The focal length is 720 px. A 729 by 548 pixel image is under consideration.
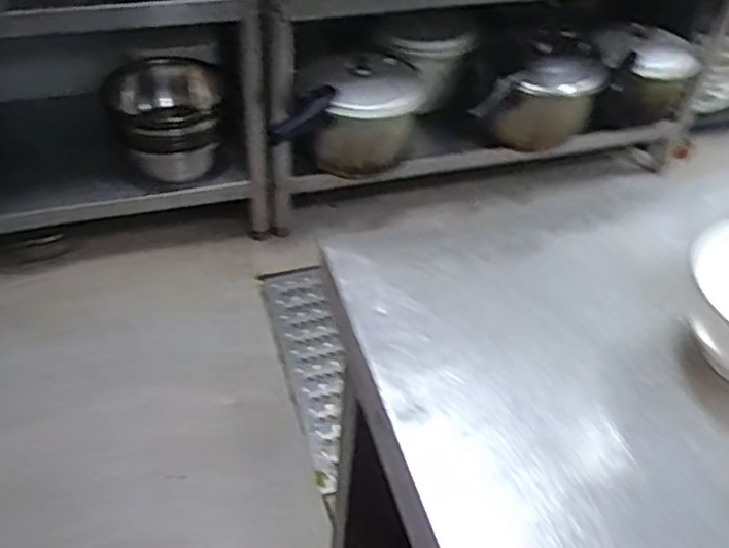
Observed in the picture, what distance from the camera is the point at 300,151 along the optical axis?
5.237 feet

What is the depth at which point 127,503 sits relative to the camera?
4.261 ft

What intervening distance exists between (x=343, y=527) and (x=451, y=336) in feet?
1.306

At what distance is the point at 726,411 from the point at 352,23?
3.771 ft

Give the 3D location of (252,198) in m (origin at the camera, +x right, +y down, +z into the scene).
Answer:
(-0.263, -0.178, 1.690)

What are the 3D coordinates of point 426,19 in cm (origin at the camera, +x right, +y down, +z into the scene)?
(13.6, -55.8, 157.1)

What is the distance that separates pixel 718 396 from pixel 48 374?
1.383 m

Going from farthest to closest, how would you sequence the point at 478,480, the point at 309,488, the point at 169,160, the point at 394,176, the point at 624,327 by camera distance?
the point at 394,176
the point at 169,160
the point at 309,488
the point at 624,327
the point at 478,480

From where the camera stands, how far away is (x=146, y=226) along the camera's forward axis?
166.0cm

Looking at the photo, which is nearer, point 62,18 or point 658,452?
point 658,452

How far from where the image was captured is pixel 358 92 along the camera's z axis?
5.083 ft

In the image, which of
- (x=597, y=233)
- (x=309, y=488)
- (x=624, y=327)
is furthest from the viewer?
(x=309, y=488)

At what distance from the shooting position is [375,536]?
0.827 m

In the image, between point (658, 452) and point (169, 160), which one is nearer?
point (658, 452)

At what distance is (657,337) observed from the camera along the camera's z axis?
0.541 meters

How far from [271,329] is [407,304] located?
1.103 metres

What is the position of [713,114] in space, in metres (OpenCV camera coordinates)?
(1.042, -0.476, 2.146)

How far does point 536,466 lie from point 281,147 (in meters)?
1.183

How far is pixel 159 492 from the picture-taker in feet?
4.300

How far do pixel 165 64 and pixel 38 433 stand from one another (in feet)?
2.661

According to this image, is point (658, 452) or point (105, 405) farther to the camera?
point (105, 405)

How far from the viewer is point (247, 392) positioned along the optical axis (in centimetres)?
159.2

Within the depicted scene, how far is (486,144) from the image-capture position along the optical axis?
1.780 metres
